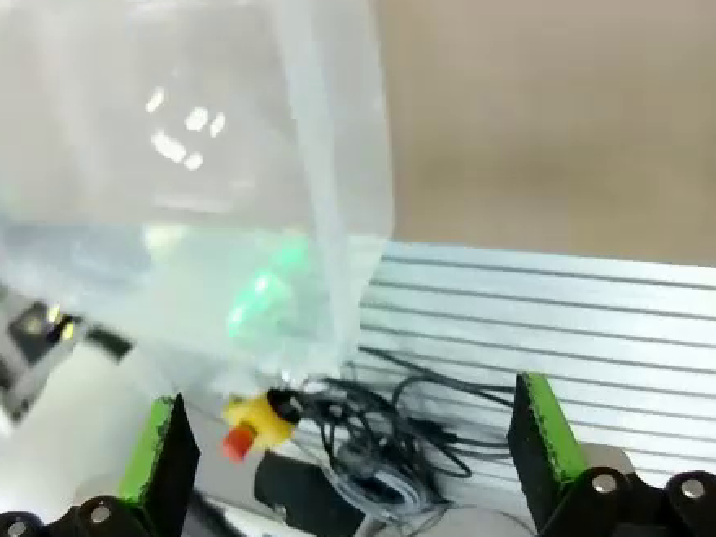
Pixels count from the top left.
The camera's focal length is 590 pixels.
**Question:** What is the true 3D distance from the point at [363, 459] to the point at [388, 218] (centimeters)? Digits only.
**Answer:** 44.6

**Question:** What's the depth of the point at [113, 415] in this frame (centimeters)? Digits only.
**Answer:** 45.4

**Question:** I want the one farther from the camera, the point at [407, 345] or the point at [549, 2].
**Answer:** point at [407, 345]

